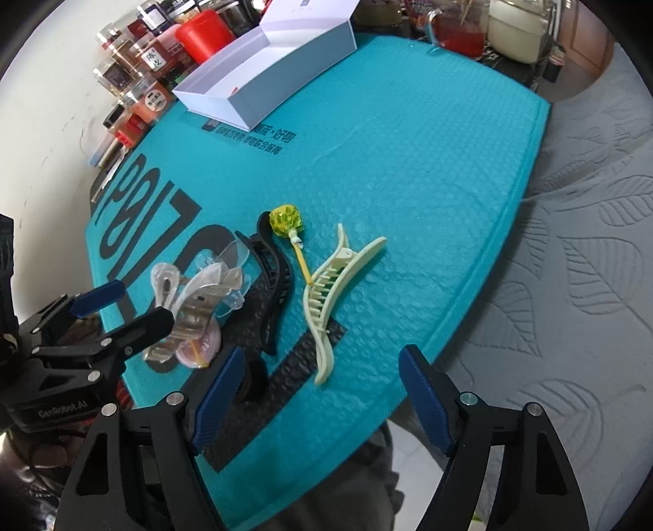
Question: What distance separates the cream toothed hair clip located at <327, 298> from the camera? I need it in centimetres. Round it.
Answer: 16 centimetres.

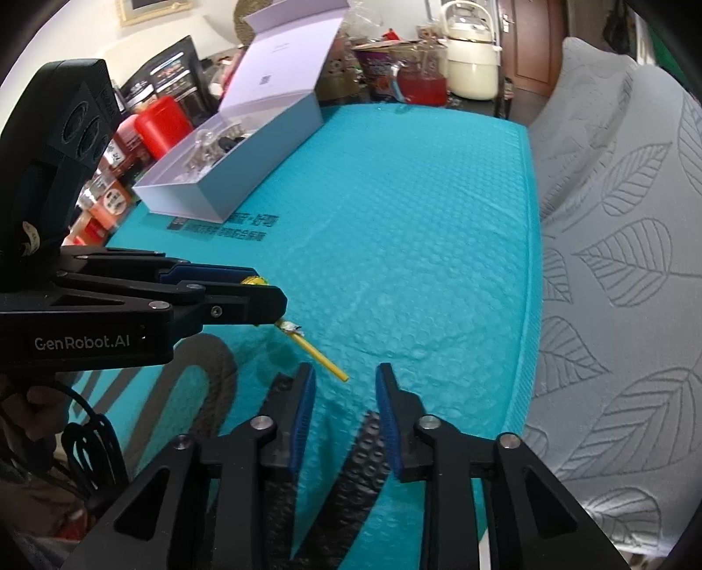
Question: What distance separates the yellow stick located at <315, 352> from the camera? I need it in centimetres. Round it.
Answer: 13 centimetres.

